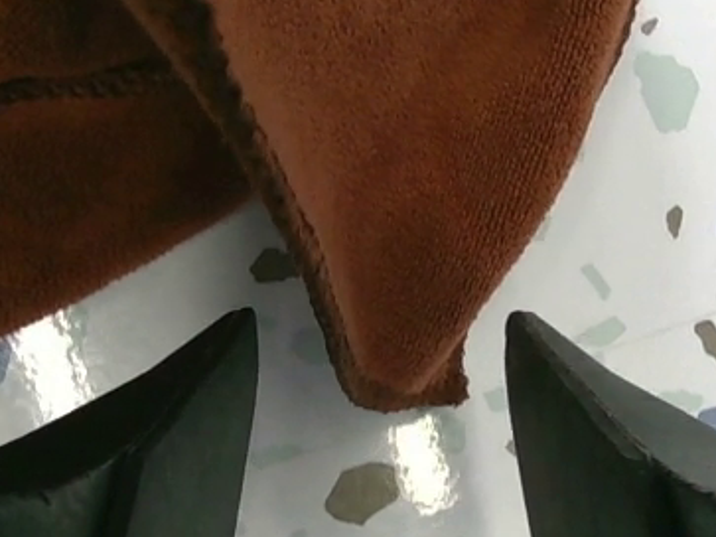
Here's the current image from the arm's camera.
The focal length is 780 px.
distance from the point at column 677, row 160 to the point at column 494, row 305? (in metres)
0.061

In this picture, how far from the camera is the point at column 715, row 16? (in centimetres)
19.5

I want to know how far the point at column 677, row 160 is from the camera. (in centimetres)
19.7

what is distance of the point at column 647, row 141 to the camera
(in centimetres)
19.6

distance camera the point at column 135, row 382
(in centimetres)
10.6

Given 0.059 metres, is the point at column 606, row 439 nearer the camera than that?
No

